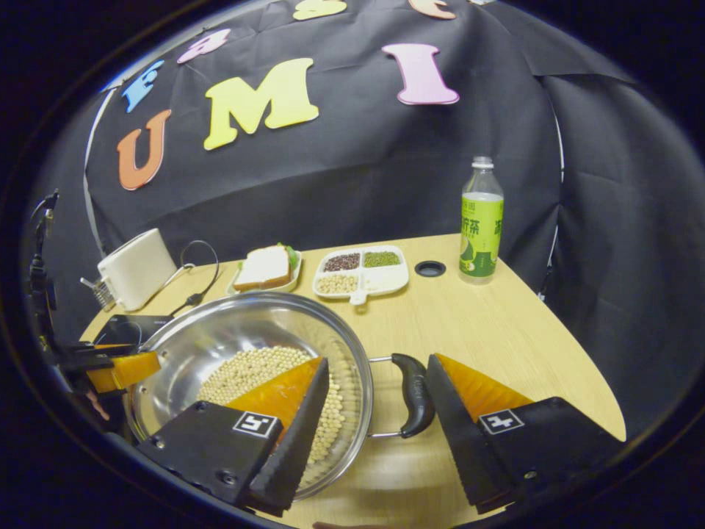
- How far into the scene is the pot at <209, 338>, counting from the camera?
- 251 millimetres
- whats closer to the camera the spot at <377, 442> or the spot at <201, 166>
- The spot at <377, 442>
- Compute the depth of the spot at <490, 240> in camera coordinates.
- 287 millimetres
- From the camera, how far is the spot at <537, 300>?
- 256 millimetres
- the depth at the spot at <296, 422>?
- 74 millimetres
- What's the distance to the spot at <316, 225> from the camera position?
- 658 millimetres
